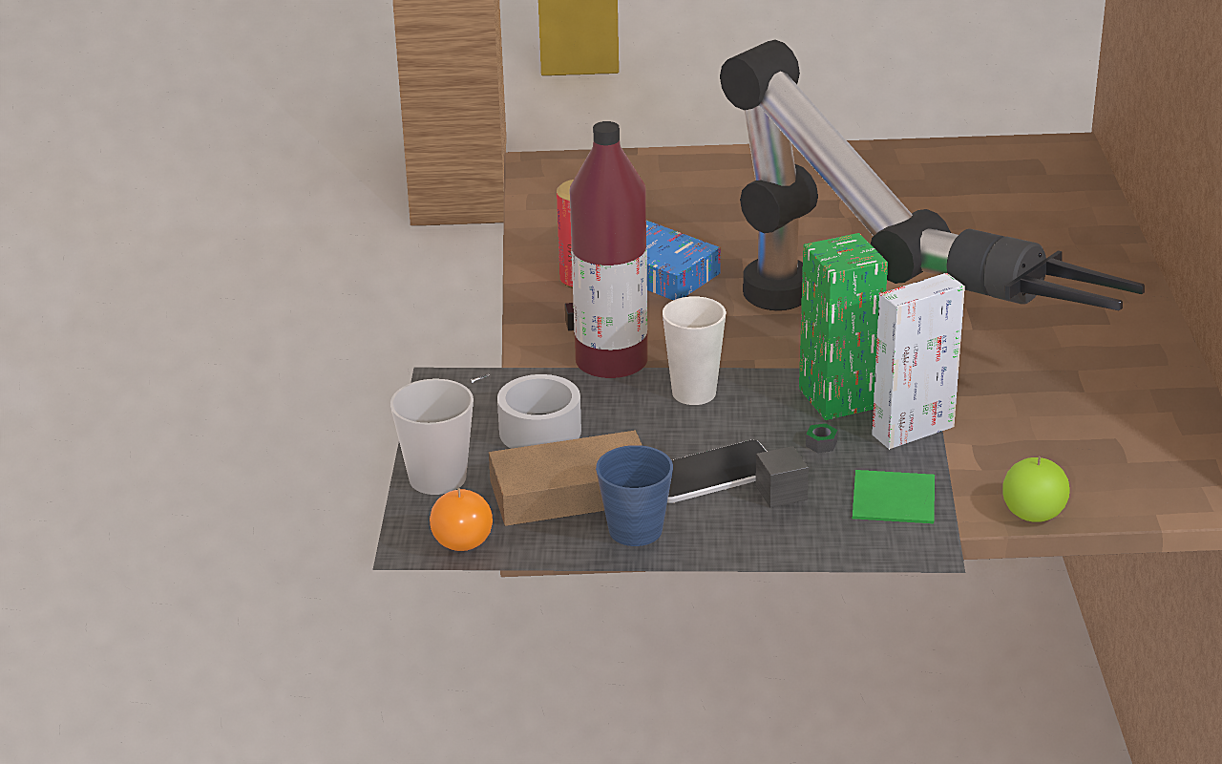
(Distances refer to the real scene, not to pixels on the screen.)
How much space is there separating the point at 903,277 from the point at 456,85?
1.881m

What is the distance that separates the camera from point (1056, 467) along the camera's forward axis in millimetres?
2388

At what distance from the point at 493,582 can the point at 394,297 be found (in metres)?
0.905

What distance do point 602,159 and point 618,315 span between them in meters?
0.195

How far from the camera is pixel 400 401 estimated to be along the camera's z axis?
246.7 centimetres

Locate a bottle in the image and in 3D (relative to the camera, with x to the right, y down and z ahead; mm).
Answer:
[609, 260], at (-2, -141, 2580)

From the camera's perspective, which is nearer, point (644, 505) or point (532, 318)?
point (644, 505)

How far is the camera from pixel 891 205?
2.580 metres

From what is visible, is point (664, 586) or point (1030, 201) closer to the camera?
point (1030, 201)

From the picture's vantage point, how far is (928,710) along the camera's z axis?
10.496ft

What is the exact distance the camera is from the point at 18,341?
410.3 centimetres

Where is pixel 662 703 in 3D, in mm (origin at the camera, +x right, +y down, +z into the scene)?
(74, 464, 3223)

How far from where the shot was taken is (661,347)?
2.725 meters

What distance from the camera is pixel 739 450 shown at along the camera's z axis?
2520mm

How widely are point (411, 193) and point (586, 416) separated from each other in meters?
1.883

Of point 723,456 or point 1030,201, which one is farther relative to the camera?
point 1030,201

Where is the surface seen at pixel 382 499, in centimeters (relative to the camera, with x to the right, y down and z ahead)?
(-37.5, 19.3, 366.0)

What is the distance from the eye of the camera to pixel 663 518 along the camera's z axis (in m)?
2.391
